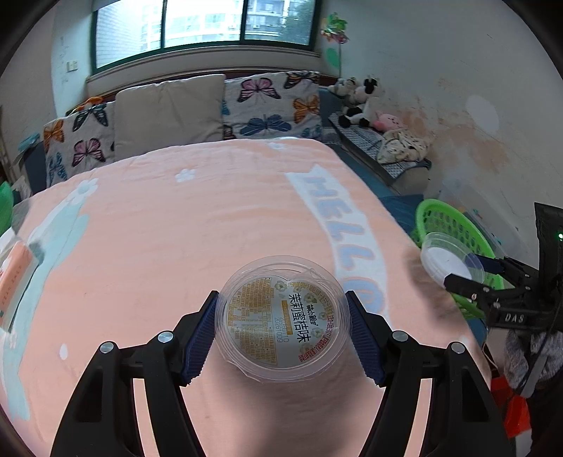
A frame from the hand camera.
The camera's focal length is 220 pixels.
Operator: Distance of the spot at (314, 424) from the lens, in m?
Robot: 0.134 m
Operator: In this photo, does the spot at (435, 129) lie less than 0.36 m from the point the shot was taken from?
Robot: nope
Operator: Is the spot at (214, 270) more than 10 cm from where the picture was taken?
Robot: yep
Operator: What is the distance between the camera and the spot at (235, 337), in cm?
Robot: 9.5 cm
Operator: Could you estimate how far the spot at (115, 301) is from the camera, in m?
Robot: 0.187 m
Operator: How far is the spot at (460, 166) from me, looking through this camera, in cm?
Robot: 72.0 cm
